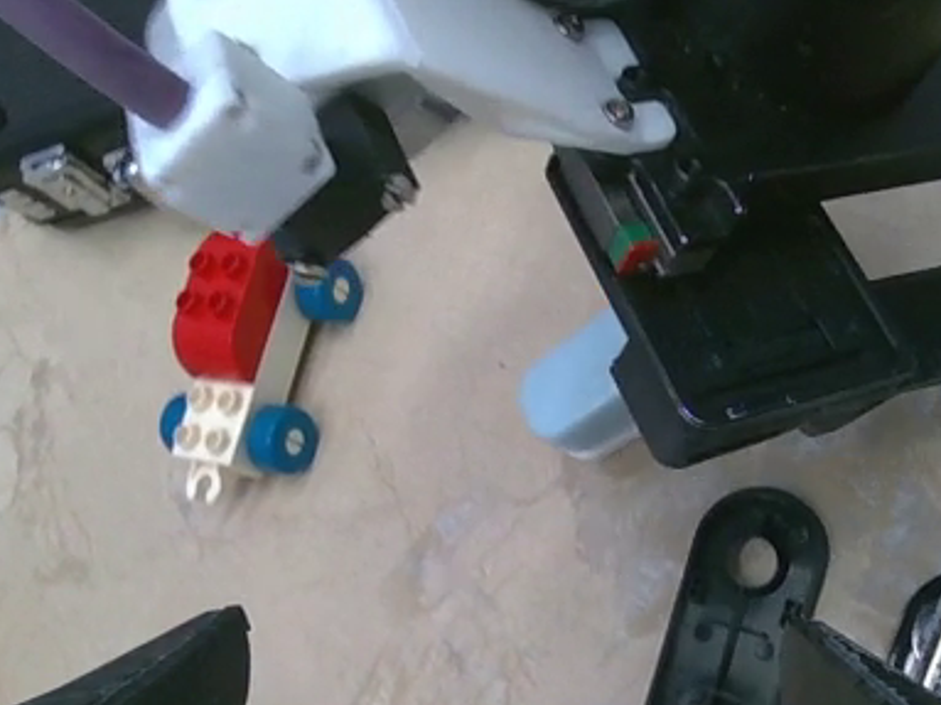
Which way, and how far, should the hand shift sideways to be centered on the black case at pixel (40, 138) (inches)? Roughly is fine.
9 to the left
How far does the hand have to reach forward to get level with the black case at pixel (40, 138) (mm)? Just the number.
308
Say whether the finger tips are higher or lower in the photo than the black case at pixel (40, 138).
lower
